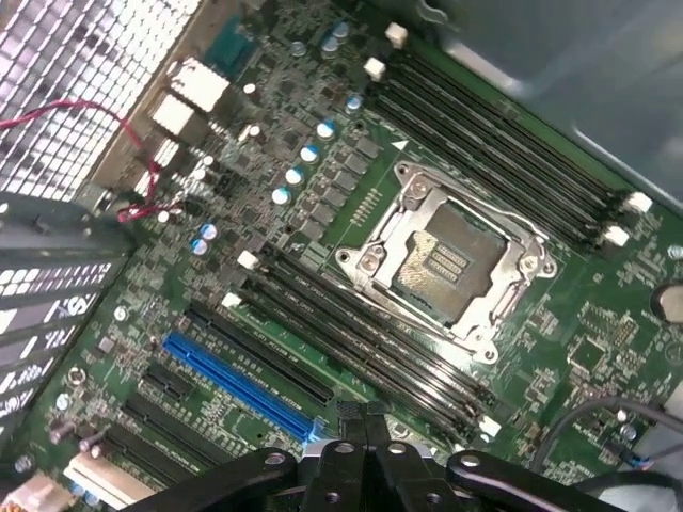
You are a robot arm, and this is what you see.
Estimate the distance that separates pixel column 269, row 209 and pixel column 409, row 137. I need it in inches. 3.3in
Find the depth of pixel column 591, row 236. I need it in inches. 8.5in
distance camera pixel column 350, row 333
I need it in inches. 8.8in
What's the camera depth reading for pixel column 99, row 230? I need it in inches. 8.3in
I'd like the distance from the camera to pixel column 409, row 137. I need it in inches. 8.8in
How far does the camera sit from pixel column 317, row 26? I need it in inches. 8.8in
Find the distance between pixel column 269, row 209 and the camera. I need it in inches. 8.8in
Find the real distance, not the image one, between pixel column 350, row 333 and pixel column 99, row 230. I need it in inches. 5.4in
